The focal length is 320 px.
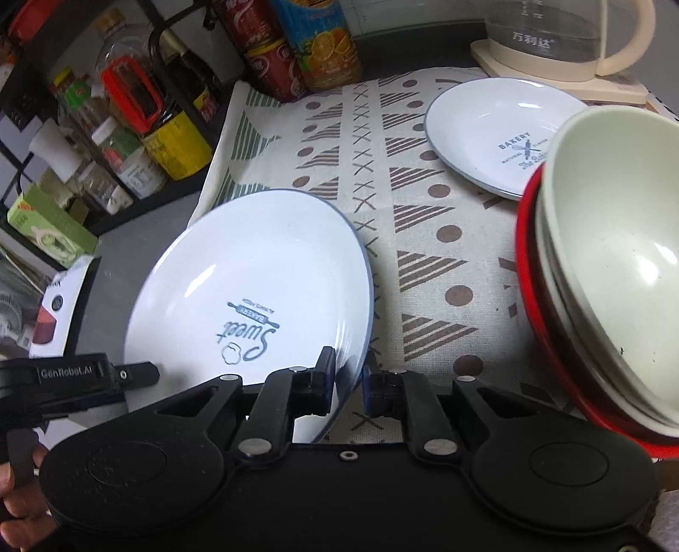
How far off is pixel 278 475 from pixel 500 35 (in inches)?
16.02

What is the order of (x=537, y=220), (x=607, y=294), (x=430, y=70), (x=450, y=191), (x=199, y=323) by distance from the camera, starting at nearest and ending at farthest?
(x=537, y=220), (x=607, y=294), (x=199, y=323), (x=450, y=191), (x=430, y=70)

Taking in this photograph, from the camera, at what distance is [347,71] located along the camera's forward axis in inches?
13.75

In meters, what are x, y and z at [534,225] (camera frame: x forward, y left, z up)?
(0.114, -0.078, 0.023)

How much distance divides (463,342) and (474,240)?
0.074 m

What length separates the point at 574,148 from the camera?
10.8 centimetres

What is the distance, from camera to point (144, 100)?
9.87 inches

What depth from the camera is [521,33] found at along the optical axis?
0.705 feet

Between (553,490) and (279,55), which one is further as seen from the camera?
(279,55)

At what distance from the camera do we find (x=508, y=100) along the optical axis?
250 millimetres

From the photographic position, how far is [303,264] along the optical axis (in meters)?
0.195

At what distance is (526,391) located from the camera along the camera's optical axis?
0.516ft

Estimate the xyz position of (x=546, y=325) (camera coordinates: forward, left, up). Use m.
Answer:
(0.097, -0.072, -0.016)

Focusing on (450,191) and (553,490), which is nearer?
(553,490)

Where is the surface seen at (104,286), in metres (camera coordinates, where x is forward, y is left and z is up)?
(0.343, 0.334, -0.009)

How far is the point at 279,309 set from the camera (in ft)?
0.645

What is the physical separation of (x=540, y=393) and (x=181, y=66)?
0.443m

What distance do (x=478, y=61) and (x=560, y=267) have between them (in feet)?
1.224

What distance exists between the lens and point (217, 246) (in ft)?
0.712

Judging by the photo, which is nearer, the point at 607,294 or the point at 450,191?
the point at 607,294

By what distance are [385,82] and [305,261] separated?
28.8 centimetres

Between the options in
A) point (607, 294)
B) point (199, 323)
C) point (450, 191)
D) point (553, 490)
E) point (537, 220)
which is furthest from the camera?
point (450, 191)

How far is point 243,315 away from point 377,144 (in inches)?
8.06
